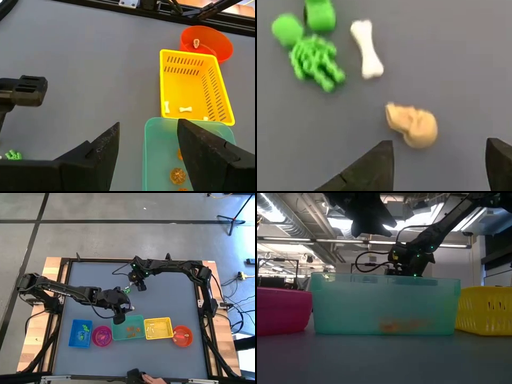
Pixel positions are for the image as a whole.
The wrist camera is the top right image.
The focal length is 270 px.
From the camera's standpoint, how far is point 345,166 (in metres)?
0.118

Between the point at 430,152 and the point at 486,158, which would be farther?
the point at 430,152

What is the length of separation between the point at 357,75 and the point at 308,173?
48 millimetres

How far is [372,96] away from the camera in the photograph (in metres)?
0.123

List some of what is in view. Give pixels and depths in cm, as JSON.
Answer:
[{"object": "cream skull", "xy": [412, 125], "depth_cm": 11.2}]

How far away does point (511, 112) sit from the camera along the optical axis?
5.05 inches

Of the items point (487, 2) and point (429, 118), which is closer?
point (429, 118)

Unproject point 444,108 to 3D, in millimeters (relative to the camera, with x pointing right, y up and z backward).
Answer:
(28, -6, -126)

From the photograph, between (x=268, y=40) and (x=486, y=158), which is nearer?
(x=486, y=158)

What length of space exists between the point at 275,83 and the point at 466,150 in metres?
0.091

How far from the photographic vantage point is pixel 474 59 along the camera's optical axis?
130mm

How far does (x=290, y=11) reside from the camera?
126 millimetres

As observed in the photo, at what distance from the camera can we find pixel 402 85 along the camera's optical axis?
0.411 ft

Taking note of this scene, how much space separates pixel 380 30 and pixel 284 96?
52 mm

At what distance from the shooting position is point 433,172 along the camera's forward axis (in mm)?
121

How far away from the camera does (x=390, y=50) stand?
12.7cm

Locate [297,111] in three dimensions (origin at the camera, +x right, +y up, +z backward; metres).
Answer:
(-0.037, -0.007, -0.120)

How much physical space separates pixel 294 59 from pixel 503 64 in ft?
0.319
